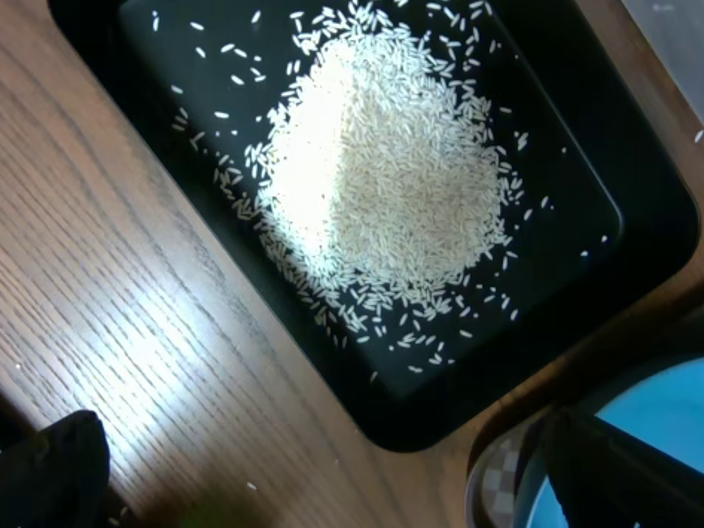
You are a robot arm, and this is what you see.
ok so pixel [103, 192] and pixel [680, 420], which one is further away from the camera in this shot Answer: pixel [680, 420]
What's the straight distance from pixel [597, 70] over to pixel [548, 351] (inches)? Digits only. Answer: 5.5
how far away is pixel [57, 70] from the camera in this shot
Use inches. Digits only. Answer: 9.1
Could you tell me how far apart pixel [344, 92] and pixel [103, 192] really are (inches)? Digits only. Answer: 5.3
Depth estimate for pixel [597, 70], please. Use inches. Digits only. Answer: 9.2
